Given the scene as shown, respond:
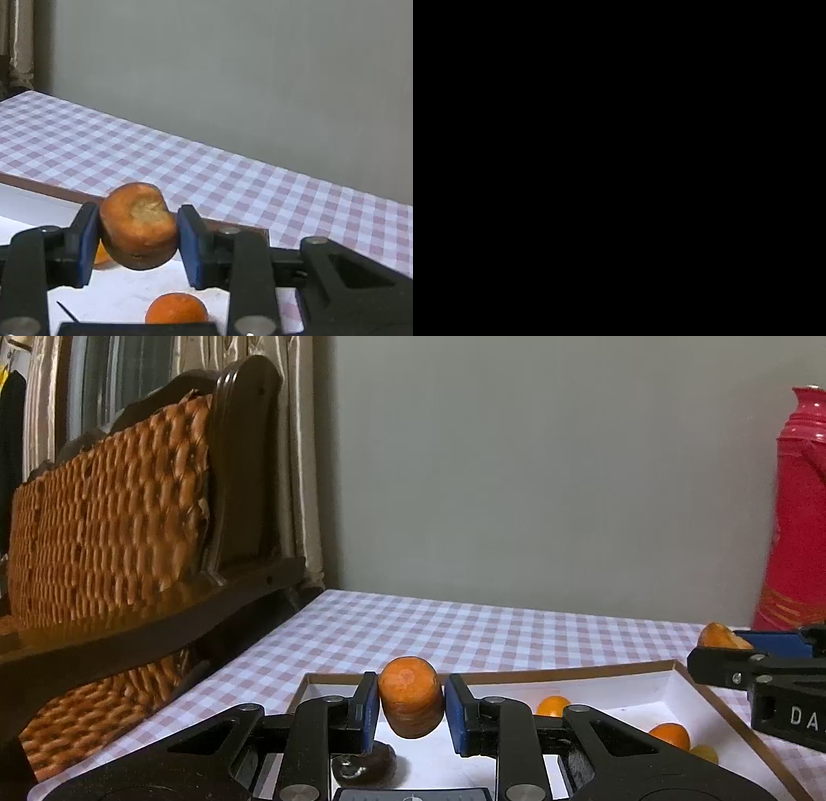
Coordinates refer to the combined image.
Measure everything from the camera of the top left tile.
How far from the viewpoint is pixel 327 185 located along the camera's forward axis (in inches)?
18.98

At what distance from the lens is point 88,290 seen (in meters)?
0.277

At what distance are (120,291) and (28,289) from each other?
22.8cm

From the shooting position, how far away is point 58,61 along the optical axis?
667 millimetres

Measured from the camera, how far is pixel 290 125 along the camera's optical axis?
0.532 meters

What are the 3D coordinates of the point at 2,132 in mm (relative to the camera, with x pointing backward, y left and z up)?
(-484, 272, 44)

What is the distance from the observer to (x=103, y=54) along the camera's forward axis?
0.620 meters

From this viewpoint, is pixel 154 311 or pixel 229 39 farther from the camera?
pixel 229 39

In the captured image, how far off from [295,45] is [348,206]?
0.212m

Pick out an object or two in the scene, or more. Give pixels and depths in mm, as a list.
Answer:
- carrot chunk (138, 224): 136 mm

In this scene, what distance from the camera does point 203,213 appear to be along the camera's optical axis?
399 mm

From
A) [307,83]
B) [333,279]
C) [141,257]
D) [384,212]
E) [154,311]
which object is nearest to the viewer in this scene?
[333,279]

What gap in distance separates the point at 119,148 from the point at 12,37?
0.329 meters

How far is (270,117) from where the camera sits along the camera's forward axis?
0.541 m

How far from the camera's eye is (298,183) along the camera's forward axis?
481 millimetres

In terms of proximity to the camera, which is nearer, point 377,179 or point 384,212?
point 384,212

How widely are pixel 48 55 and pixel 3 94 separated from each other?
4.40 inches

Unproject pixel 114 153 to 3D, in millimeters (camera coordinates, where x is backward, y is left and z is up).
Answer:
(-484, 112, 17)
